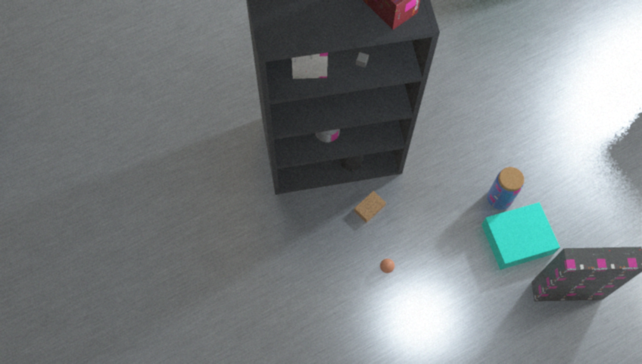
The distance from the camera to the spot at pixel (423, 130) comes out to two hundred fourteen centimetres.
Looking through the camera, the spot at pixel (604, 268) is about one hundred sixty-eight centimetres away.
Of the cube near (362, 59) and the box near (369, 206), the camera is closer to the cube.
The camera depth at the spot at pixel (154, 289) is one hundred ninety-three centimetres.
